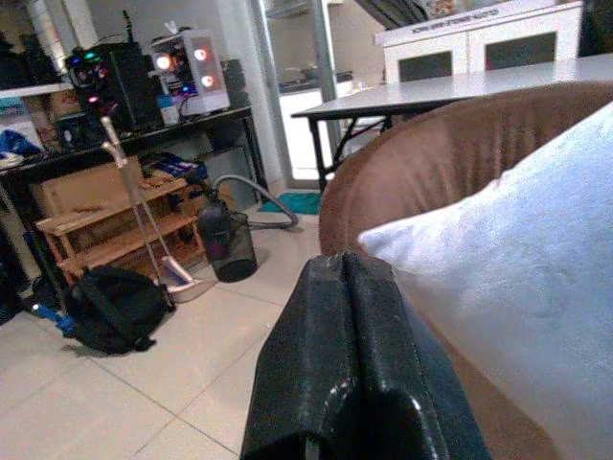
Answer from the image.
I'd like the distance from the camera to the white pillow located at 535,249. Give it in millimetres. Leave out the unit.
211

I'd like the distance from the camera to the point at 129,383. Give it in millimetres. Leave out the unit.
1174

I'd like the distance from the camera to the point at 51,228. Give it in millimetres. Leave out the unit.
1363

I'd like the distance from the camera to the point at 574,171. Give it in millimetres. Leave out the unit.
215

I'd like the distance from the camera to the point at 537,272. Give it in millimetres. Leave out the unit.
206

